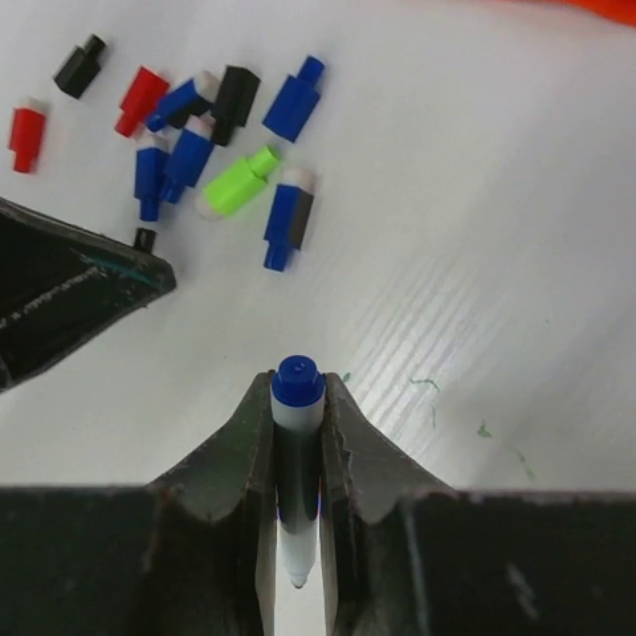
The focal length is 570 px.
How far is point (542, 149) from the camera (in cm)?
19.2
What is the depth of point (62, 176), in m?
0.312
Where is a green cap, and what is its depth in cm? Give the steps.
Location: (232, 188)
Opposite edges: (210, 207), (276, 154)
Size in the image = sqrt((276 - 210)**2 + (207 - 154)**2) = 85 px
Actual size ~ 3.6 cm
Distance = focal length * actual size / size in the image = 570 * 3.6 / 85 = 24.1 cm
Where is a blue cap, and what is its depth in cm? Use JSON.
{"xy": [298, 383], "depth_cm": 10.9}
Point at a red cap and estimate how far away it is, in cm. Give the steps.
Location: (146, 92)
Opposite edges: (123, 134), (155, 74)
Size in the image = sqrt((155 - 123)**2 + (134 - 74)**2) = 68 px
Actual size ~ 3.2 cm
Distance = focal length * actual size / size in the image = 570 * 3.2 / 68 = 26.8 cm
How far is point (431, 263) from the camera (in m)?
0.207
